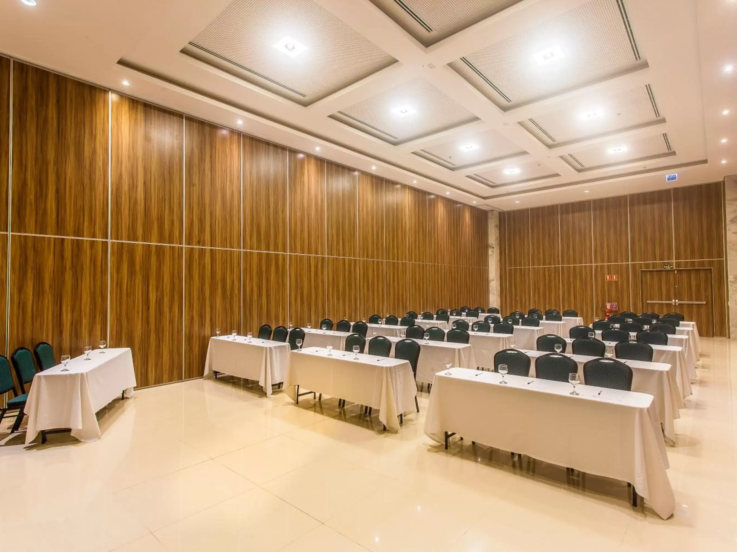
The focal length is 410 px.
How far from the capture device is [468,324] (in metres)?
10.4

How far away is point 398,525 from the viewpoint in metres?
2.93

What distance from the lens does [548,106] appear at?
7.93 m

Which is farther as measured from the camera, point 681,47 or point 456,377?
point 681,47

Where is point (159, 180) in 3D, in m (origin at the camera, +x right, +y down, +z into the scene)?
(-3.79, -1.74, 7.51)

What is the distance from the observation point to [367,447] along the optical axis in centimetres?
436

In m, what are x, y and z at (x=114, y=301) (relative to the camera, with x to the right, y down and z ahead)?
(-4.21, 0.43, 6.85)

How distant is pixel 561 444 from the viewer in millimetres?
3395

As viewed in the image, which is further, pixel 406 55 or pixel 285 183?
pixel 285 183

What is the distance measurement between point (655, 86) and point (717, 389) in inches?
206

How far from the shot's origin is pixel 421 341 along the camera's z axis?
697 cm

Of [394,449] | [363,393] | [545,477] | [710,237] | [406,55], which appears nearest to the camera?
[545,477]

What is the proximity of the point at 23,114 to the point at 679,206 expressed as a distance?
17.2m

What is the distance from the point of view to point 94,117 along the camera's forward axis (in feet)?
22.3

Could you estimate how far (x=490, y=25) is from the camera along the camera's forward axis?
542cm

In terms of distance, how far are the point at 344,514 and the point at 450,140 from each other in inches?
346

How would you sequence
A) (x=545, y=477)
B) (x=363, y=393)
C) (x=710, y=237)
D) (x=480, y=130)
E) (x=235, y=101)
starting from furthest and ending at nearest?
(x=710, y=237), (x=480, y=130), (x=235, y=101), (x=363, y=393), (x=545, y=477)

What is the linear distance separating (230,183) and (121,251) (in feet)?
8.41

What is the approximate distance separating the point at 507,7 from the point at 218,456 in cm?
638

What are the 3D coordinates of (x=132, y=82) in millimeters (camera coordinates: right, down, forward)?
(-3815, -3134, 6679)

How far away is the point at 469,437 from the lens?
13.2 feet

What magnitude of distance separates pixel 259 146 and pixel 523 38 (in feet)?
18.9

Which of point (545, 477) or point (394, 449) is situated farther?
point (394, 449)
